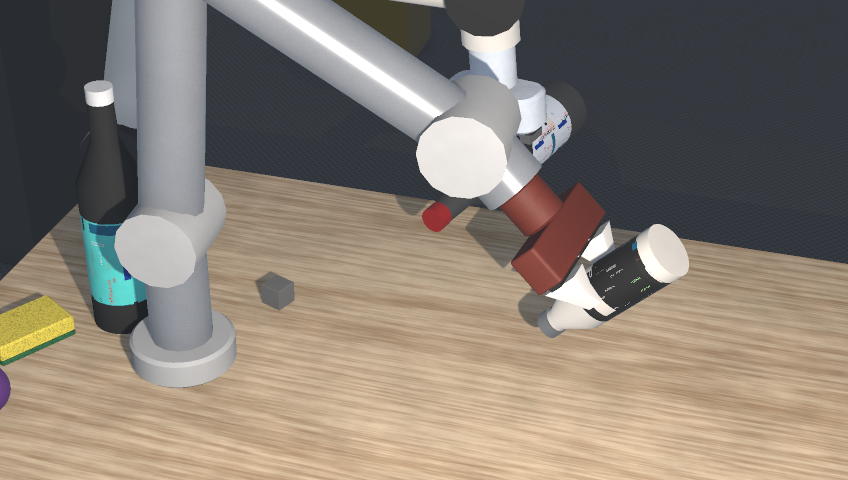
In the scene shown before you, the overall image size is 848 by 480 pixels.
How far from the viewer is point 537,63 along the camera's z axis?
4499mm

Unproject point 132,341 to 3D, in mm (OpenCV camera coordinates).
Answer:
(-326, 114, 1491)

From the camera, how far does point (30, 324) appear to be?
152.9cm

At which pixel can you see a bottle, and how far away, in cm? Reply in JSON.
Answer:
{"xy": [622, 280], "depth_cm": 131.1}

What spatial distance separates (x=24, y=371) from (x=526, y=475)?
577mm

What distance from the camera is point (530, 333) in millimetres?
1573

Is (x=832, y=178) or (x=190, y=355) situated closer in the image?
(x=190, y=355)

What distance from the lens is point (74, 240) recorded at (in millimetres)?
1733

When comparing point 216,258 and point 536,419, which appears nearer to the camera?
point 536,419

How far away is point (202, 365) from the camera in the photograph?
1465 mm

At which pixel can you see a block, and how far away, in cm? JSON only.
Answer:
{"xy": [278, 292], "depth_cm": 159.1}

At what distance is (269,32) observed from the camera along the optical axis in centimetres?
126.1

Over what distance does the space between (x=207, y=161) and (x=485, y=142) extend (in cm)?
269.4

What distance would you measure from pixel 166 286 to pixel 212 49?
3254 mm

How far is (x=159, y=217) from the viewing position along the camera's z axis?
4.482 ft

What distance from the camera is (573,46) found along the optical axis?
4624 millimetres

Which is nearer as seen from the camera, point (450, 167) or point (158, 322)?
point (450, 167)

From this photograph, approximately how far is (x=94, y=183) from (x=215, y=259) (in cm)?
27.1

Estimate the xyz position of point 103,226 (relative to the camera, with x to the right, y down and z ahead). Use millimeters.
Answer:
(-356, -15, 1482)
